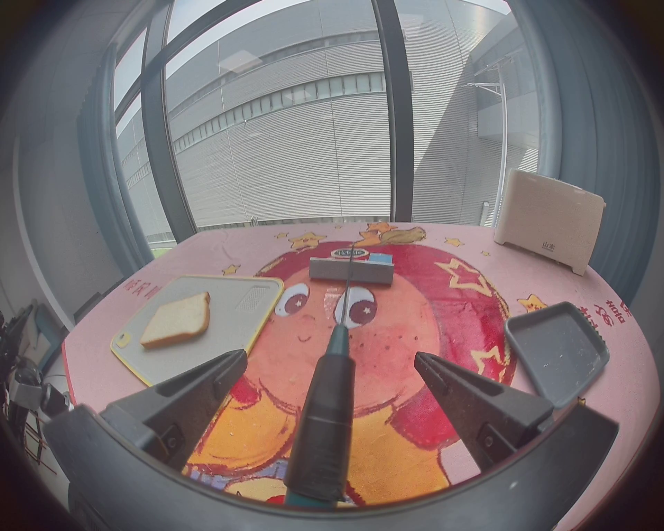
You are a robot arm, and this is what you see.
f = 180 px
How far from the camera would you say the spot at pixel (x=283, y=156) is? Use cm.
68.9cm from the camera.
How far from the camera would you say the spot at pixel (x=302, y=210) is? Use cm.
83.9cm from the camera.
How far from the camera would you say the spot at pixel (x=437, y=244) is? Use cm.
30.8cm from the camera.
How far from the camera would you say the spot at pixel (x=458, y=362) is? Use cm.
12.4cm from the camera.
How far from the camera would you say the spot at pixel (x=221, y=120) is? Use cm.
62.2cm from the camera.
How far from the camera would you say the spot at pixel (x=372, y=266) is? Use cm.
22.9cm from the camera.
How far does the camera sit from the spot at pixel (x=221, y=207)? Use cm.
Looks like 89.1cm.
